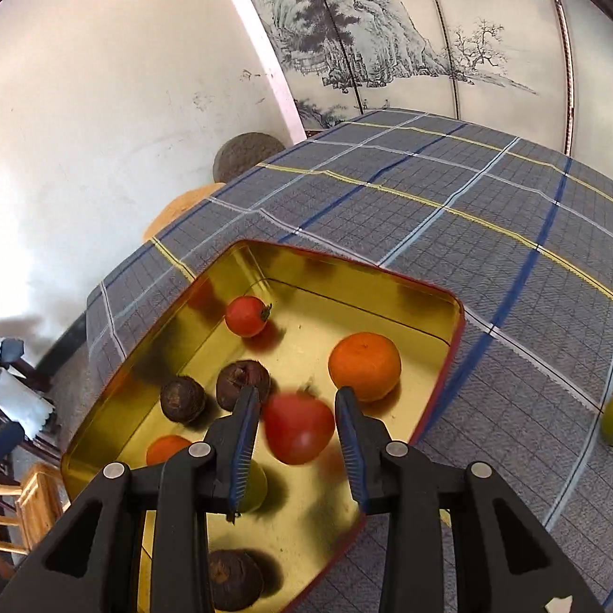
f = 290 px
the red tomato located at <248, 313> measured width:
3.1 cm
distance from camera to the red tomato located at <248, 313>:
20.3 cm
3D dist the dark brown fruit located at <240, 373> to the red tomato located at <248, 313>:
4.6 cm
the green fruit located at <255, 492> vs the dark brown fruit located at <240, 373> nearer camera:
The green fruit
